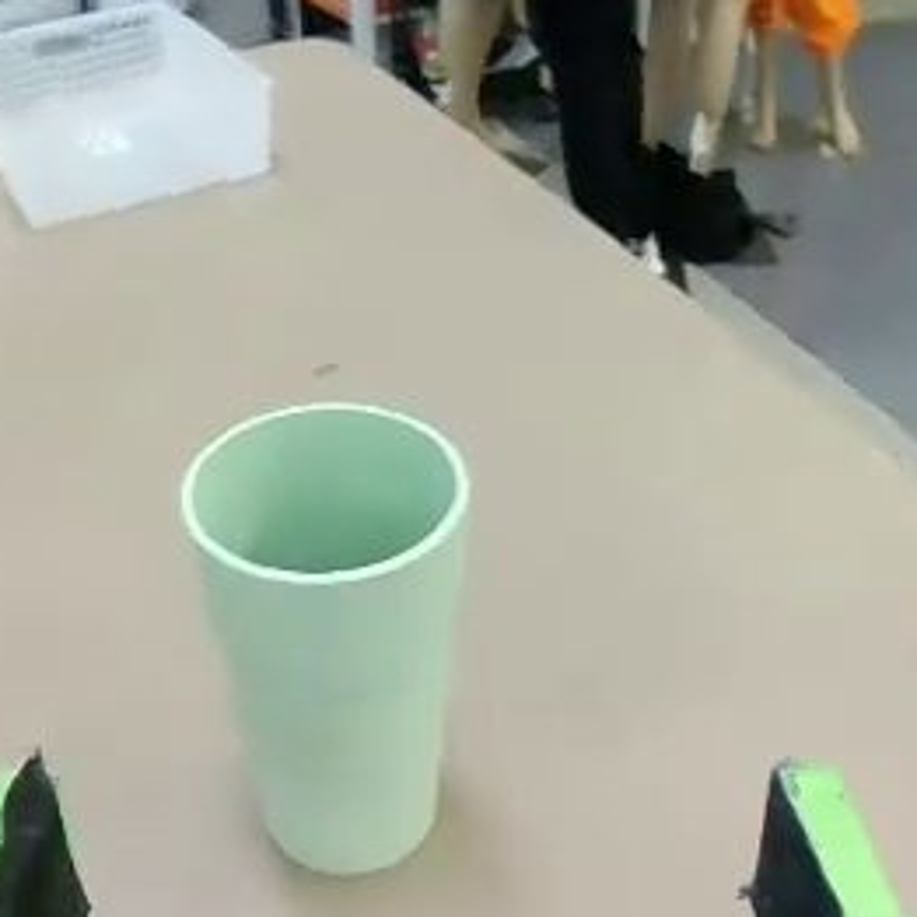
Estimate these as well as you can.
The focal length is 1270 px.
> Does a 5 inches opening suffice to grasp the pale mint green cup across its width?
yes
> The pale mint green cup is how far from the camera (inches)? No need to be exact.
14 inches
